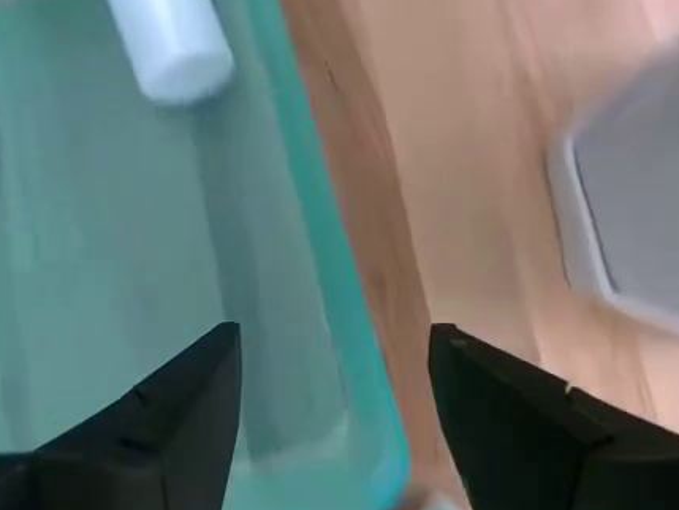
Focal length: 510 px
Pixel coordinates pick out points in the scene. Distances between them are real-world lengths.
* **distance from pixel [56, 258] to pixel [114, 156]:** 53 millimetres
* **depth of pixel [114, 156]:** 226 millimetres
* **spatial distance pixel [417, 211] to pixel [314, 22]:** 102 millimetres
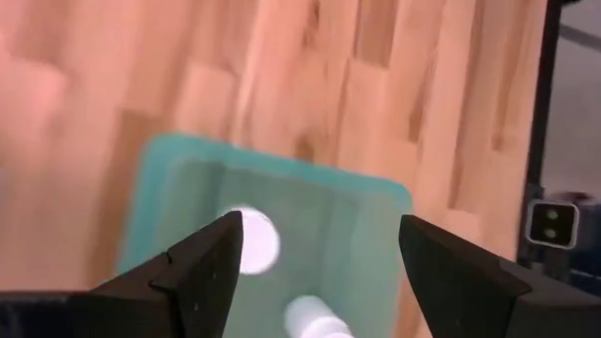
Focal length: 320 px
* **distance from pixel [252, 130] to pixel [276, 194]:** 59 millimetres
* **depth of pixel [317, 129]:** 290 millimetres
* **spatial distance pixel [540, 166] to pixel [317, 129]:** 263 millimetres
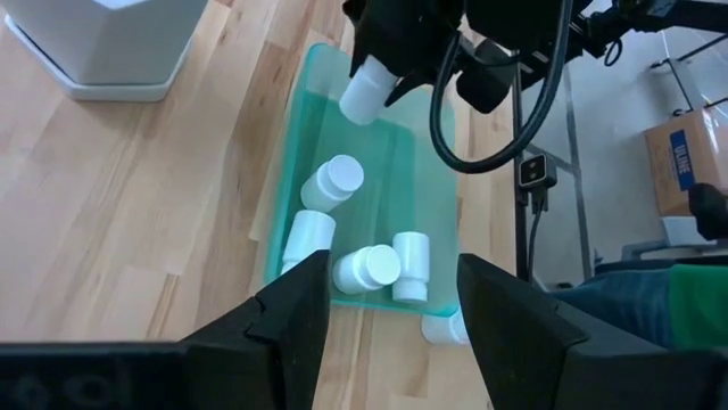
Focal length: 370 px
* **distance from pixel [34, 154] to pixel [418, 46]:** 303 millimetres
* **depth of pixel [167, 21]:** 256 millimetres
* **spatial distance pixel [468, 355] to pixel [540, 25]:** 361 millimetres
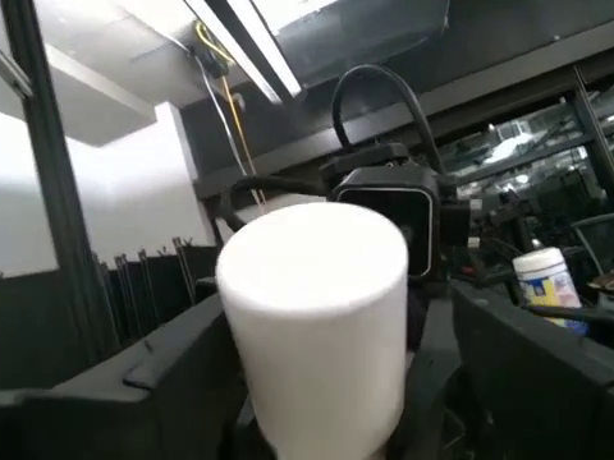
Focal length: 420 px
* **distance from pixel [223, 277] to pixel [238, 127]:** 3894 millimetres
* **depth of pixel [92, 157]:** 3684 millimetres
* **spatial distance pixel [384, 56] to pixel [77, 357]:** 3535 millimetres
